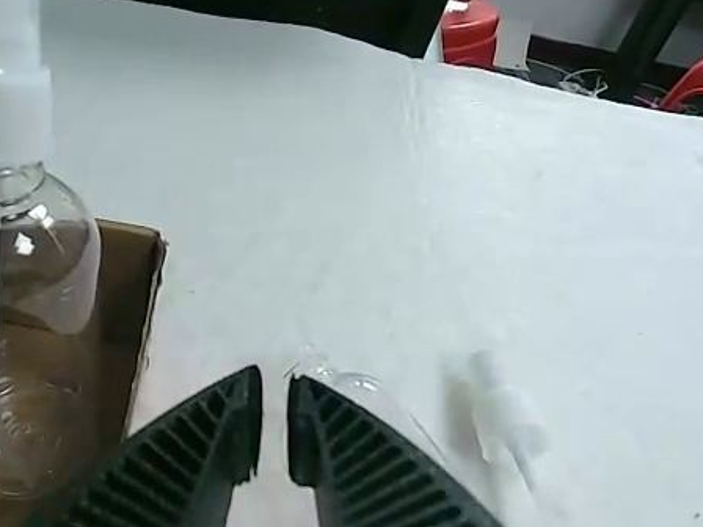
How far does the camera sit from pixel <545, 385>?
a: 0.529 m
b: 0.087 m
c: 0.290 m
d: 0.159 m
c: 0.290 m
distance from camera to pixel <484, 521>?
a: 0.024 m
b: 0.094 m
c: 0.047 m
b: 0.094 m
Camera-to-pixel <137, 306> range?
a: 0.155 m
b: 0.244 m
b: 0.244 m
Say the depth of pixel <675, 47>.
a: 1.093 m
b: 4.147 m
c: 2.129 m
c: 2.129 m
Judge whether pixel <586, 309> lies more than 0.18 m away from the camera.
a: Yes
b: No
a: Yes
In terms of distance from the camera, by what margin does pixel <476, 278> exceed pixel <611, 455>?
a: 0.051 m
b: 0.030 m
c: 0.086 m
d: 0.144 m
a: 0.051 m
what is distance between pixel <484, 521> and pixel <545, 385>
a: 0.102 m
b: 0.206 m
b: 0.206 m
